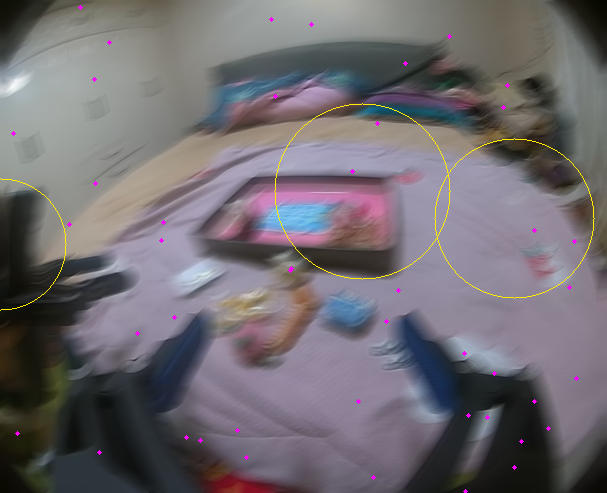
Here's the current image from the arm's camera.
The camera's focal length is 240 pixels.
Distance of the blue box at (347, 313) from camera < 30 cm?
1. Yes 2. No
1
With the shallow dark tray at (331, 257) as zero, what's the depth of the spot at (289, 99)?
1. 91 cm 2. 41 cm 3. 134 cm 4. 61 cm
1
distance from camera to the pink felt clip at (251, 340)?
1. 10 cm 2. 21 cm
2
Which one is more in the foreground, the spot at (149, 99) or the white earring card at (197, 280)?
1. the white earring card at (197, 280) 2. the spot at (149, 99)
1
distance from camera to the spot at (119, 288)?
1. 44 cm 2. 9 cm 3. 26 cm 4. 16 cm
4
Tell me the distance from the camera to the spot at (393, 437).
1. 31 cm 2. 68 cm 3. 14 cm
3
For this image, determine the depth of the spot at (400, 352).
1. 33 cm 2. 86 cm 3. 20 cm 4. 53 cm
3
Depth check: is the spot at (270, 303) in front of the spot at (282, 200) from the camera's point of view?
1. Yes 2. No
1
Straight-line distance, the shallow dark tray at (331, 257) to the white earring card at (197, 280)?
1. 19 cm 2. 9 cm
1
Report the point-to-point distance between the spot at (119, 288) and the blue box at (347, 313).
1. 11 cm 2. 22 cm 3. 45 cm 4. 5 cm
2
